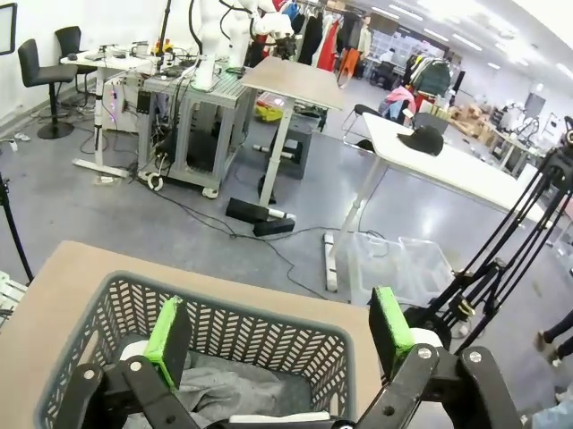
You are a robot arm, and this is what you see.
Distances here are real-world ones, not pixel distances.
Q1. how far between the spot at pixel (x=493, y=83) and the spot at pixel (x=483, y=214)
A1. 10.1 feet

Q2. what is distance of the spot at pixel (x=493, y=83) to the camera
A2. 15.2 feet

Q3. Say the depth of the spot at pixel (x=158, y=152).
A3. 6.9 feet

Q4. What's the camera-distance offset of the spot at pixel (x=524, y=32) beyond the spot at pixel (x=168, y=132)?
A4. 2.9 feet

